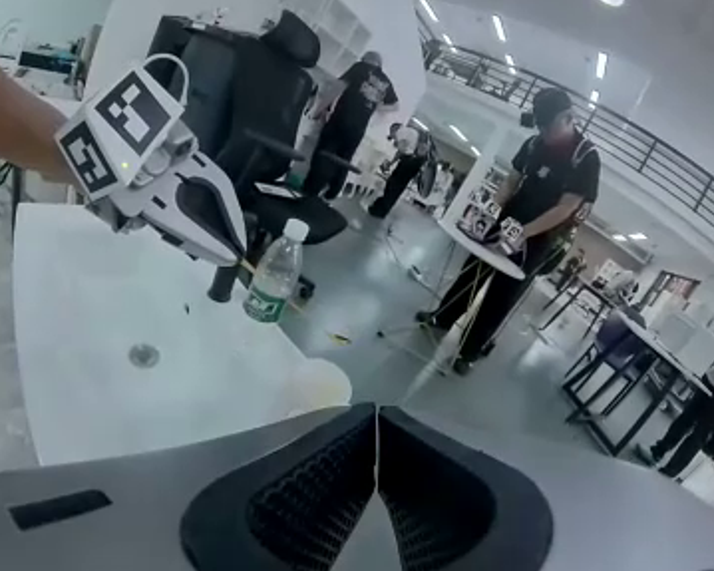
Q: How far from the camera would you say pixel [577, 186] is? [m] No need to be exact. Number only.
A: 1.16
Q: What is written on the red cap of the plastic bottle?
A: The bottle's cap is white, not red, and I can't see any writing on it.
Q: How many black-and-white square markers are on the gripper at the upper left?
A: There are two black-and-white markers on that gripper.
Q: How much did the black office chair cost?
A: I can't tell what the chair cost from the photo.
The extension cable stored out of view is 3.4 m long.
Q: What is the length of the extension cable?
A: The extension cable is 3.4 m long.
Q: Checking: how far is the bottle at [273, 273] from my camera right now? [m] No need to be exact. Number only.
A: 0.43
